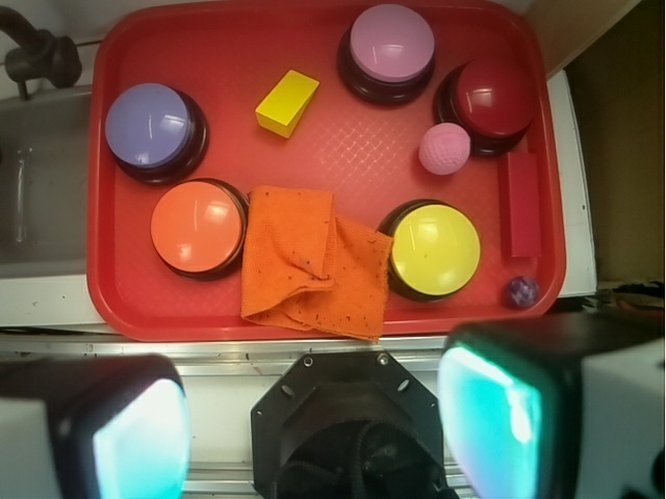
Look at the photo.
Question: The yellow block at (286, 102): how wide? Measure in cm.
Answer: around 3.3 cm

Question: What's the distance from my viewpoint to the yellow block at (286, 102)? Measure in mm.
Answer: around 285 mm

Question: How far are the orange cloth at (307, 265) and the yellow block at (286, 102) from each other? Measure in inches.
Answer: around 5.5 in

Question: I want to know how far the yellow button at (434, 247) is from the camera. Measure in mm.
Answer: around 268 mm

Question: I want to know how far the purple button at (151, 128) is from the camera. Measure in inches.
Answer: around 10.6 in

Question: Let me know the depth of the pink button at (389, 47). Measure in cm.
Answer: around 27.2 cm

